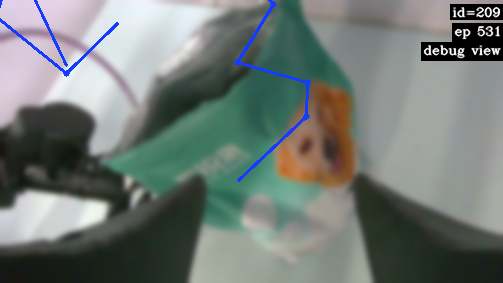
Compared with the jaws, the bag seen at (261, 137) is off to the left.
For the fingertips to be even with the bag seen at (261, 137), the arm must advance 7 cm.
